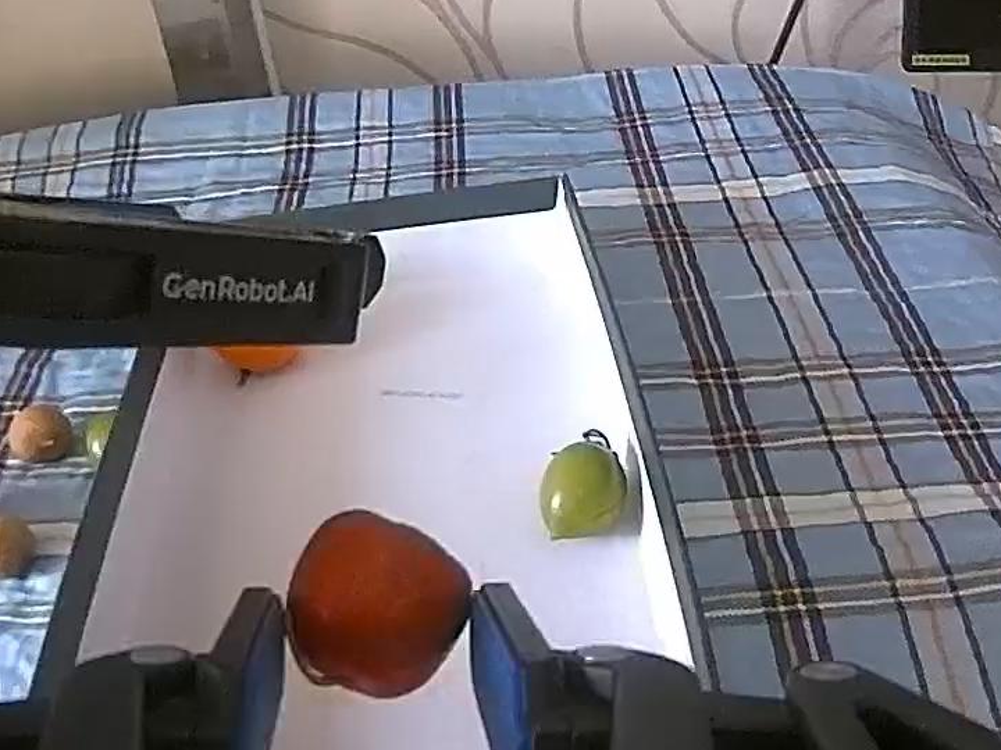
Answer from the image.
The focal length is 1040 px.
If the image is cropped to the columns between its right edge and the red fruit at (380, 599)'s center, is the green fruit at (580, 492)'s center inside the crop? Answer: yes
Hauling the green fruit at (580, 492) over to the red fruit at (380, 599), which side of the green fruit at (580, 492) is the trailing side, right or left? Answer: right
